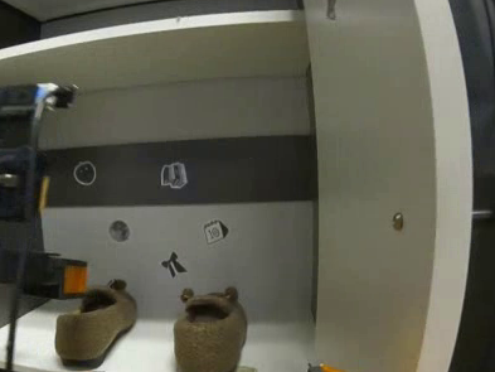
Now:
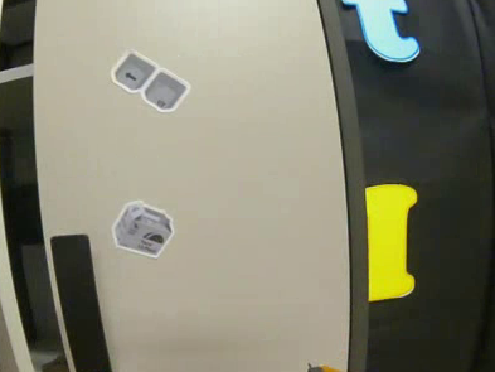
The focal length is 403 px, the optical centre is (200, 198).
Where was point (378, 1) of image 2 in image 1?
out of view
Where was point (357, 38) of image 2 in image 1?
hidden
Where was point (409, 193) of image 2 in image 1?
hidden
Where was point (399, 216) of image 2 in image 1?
hidden
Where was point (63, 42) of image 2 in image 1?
moved
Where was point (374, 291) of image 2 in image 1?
hidden
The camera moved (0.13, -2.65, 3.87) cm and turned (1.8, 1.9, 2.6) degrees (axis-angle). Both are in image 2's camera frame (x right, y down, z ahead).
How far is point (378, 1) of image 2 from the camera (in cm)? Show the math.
Same point in image 1: out of view, so can't triangulate
Depth ≈ 94.2 cm
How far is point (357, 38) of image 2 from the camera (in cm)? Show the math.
Same point in image 1: hidden, so can't triangulate
Depth ≈ 95.9 cm
